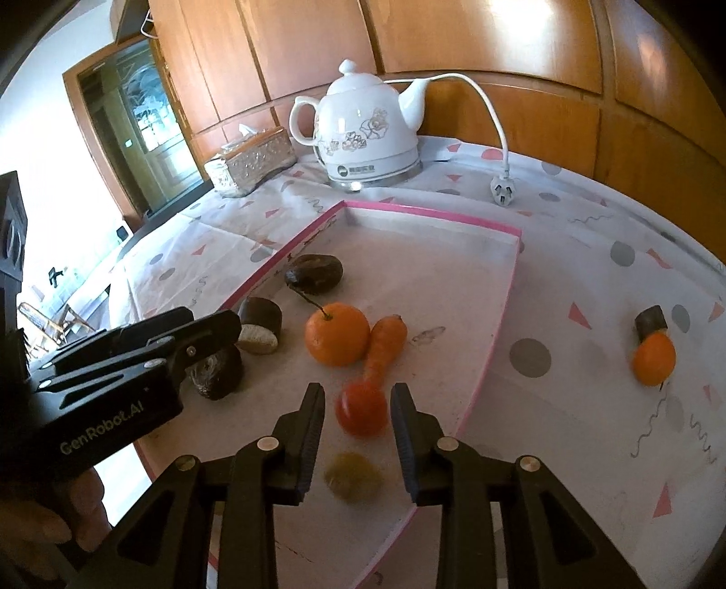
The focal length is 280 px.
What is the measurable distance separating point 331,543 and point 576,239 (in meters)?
0.313

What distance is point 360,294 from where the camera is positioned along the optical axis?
0.220 m

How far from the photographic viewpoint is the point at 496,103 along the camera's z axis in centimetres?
28.8

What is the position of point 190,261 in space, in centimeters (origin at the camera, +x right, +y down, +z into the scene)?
(-24.2, -7.9, 35.2)

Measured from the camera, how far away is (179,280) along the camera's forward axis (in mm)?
324

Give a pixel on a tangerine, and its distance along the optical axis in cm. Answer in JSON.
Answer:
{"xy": [337, 334], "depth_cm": 16.0}

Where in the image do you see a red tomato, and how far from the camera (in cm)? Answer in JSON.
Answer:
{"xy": [362, 410], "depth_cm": 13.3}

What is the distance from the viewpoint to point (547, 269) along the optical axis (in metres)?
0.198

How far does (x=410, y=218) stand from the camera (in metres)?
0.252

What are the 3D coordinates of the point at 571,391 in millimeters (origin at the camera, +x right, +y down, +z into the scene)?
(135, 47, 133)

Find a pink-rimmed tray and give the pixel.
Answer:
[497, 311]

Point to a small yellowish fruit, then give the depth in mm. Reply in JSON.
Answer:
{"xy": [354, 477], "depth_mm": 124}

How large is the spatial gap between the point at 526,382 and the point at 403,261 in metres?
0.142

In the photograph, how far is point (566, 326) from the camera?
0.162 meters

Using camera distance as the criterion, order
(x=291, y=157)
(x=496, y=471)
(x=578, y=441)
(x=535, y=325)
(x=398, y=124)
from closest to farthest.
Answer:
(x=496, y=471), (x=578, y=441), (x=535, y=325), (x=398, y=124), (x=291, y=157)

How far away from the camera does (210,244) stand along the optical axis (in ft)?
1.210

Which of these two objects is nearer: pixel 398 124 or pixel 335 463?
pixel 335 463

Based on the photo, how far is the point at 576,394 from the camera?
0.130 metres

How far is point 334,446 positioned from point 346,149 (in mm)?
346

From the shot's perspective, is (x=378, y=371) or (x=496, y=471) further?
(x=378, y=371)

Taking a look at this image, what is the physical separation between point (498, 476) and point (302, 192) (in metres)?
0.420

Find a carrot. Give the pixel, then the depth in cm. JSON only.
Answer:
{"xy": [384, 349], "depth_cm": 16.3}
